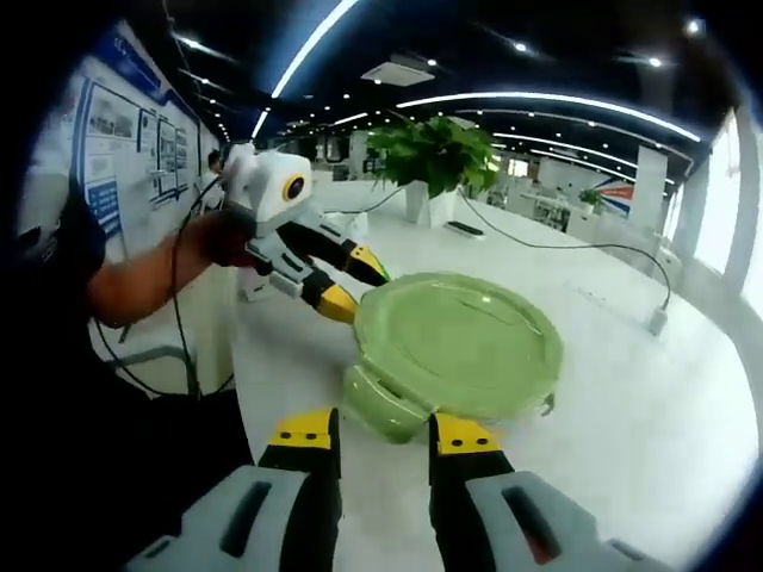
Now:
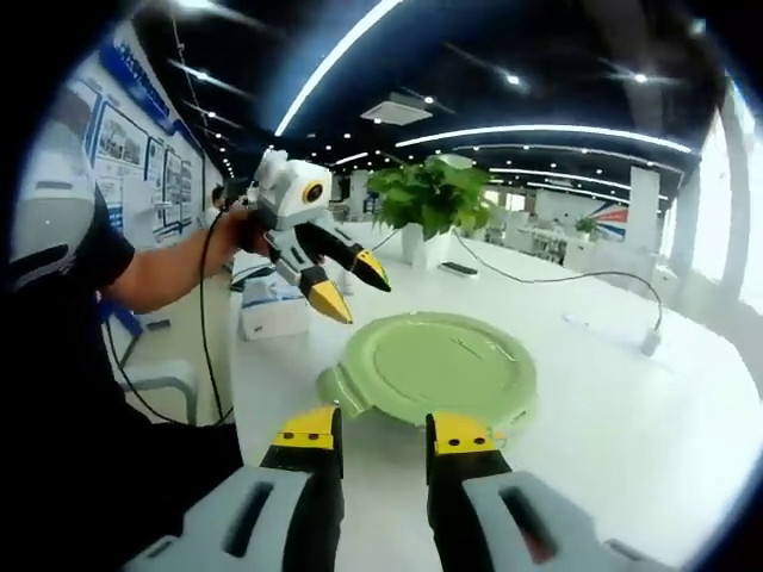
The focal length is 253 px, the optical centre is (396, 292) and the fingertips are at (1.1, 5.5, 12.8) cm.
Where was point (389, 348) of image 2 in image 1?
[405, 312]
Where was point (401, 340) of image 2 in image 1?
[419, 303]
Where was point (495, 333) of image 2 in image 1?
[517, 300]
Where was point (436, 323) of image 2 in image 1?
[454, 285]
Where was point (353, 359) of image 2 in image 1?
[364, 326]
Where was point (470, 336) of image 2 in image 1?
[490, 302]
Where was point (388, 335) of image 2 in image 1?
[404, 298]
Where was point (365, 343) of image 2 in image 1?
[378, 304]
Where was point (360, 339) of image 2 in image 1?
[373, 303]
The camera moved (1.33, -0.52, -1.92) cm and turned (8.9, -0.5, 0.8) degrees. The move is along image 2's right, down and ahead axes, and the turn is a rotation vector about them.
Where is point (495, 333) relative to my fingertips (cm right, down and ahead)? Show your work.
Same point in image 1: (517, 300)
Lens distortion: too large to triangulate
Depth ≈ 23.7 cm
Right of the camera ≈ 9.9 cm
Down from the camera ≈ 4.0 cm
From the fingertips = (right, down, depth) − fingertips = (9.9, 4.0, 23.7) − (1.1, 5.5, 12.8) = (8.8, -1.5, 10.9) cm
Between the fingers? no
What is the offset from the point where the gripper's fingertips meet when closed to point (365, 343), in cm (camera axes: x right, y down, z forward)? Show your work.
Same point in image 1: (378, 304)
Lens distortion: small
With the camera's turn undone = (378, 304) rotated by (-8.9, 0.5, -0.8) degrees = (380, 344)
Shift in x = 380 − 365 = 15 px
Pixels from centre = 380 − 396 = -16 px
Depth = (focal length × move right − pixels from centre × move ahead) ÷ shift = (253 × 1.33 − (-16) × (-1.92)) ÷ 15 = (336.49 − 30.72) ÷ 15 = 305.77 ÷ 15 = 20.4 cm
Right of the camera = (x − centre x) × depth ÷ focal length = (365 − 396) × 20.4 ÷ 253 = -2.5 cm
Down from the camera = (y − centre y) × depth ÷ focal length = (343 − 292) × 20.4 ÷ 253 = 4.1 cm
From the fingertips = (right, down, depth) − fingertips = (-2.5, 4.1, 20.4) − (1.1, 5.5, 12.8) = (-3.6, -1.4, 7.6) cm
Between the fingers? no
